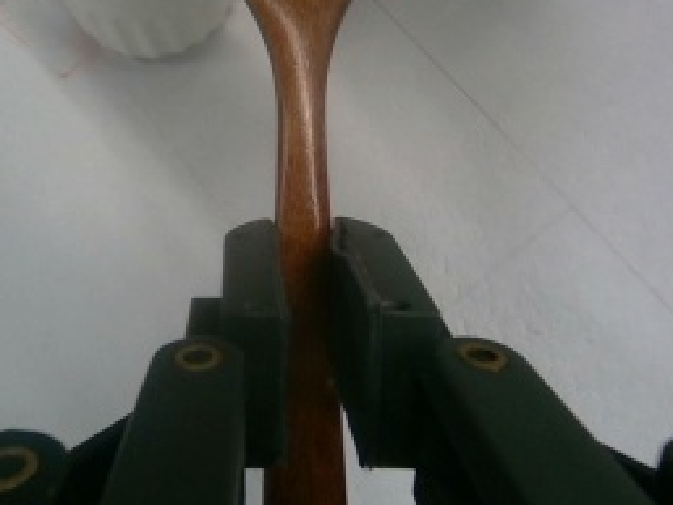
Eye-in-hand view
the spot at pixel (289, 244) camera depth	98 mm
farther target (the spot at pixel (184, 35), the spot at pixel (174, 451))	the spot at pixel (184, 35)
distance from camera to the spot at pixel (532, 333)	191 mm
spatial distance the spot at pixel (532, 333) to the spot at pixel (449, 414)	132 mm
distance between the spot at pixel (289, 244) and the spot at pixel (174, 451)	48 mm
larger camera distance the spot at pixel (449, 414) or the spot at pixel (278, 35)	the spot at pixel (278, 35)
